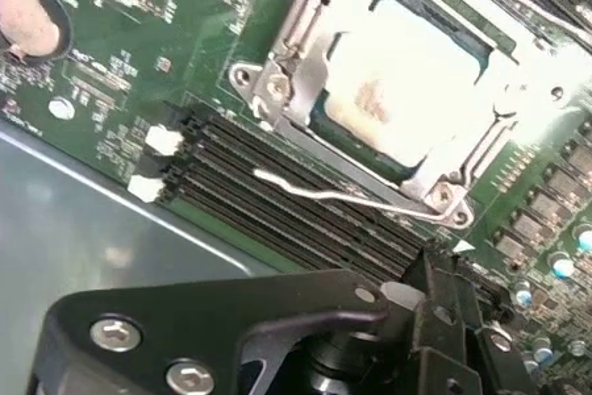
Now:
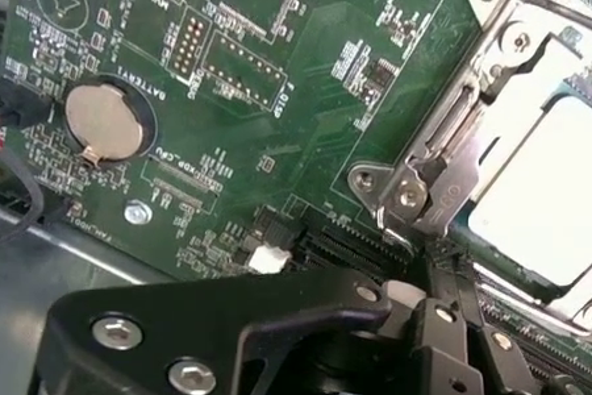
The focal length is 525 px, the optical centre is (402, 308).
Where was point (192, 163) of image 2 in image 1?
[104, 64]
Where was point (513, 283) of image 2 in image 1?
[372, 170]
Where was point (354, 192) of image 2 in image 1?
[235, 89]
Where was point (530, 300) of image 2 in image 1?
[387, 184]
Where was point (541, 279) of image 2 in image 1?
[393, 164]
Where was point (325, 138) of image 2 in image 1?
[208, 41]
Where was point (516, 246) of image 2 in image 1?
[368, 131]
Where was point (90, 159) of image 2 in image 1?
[16, 54]
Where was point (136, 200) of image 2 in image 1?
[59, 97]
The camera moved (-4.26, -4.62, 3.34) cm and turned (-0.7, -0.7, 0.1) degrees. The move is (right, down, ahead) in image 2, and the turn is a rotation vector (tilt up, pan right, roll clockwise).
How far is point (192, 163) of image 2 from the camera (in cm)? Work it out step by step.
Match in image 1: (104, 64)
Lens distortion: small
Without the rotation = (104, 64) rotated by (0.7, 0.7, -0.1) degrees = (110, 58)
Shift in y = 58 − 163 = -105 px
Pixels from centre = 58 − 308 = -250 px
Depth = (focal length × move down − pixels from centre × move ahead) ÷ shift = (525 × (-4.62) − (-250) × 3.34) ÷ (-105) = (-2425.5 − (-835)) ÷ (-105) = -1590.5 ÷ (-105) = 15.1 cm
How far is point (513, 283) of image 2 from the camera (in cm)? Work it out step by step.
Match in image 1: (372, 170)
Lens distortion: small
Without the rotation = (372, 170) rotated by (0.7, 0.7, -0.1) degrees = (378, 163)
Shift in x = 378 − 513 = -135 px
Pixels from centre = 378 − 402 = -24 px
Depth = (focal length × move right − pixels from centre × move ahead) ÷ shift = (525 × (-4.26) − (-24) × 3.34) ÷ (-135) = (-2236.5 − (-80.16)) ÷ (-135) = -2156.34 ÷ (-135) = 16.0 cm
